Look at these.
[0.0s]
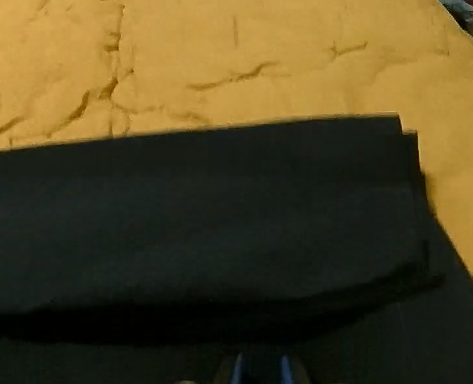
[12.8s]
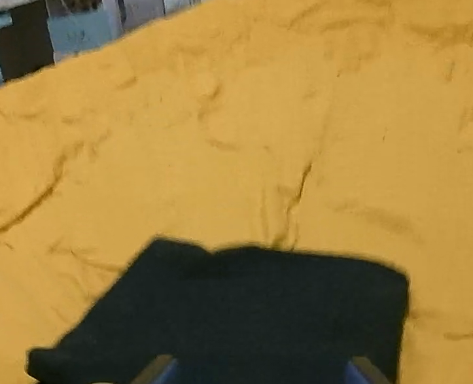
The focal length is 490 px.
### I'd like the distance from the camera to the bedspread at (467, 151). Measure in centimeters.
about 58.4cm

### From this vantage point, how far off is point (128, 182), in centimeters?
about 60.9cm

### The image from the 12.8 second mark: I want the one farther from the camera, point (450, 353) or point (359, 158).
point (359, 158)

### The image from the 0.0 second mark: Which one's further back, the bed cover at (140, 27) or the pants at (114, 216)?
the bed cover

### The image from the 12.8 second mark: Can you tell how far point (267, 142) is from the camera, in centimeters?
about 66.3cm

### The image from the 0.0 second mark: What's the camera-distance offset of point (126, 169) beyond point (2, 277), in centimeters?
about 5.0cm

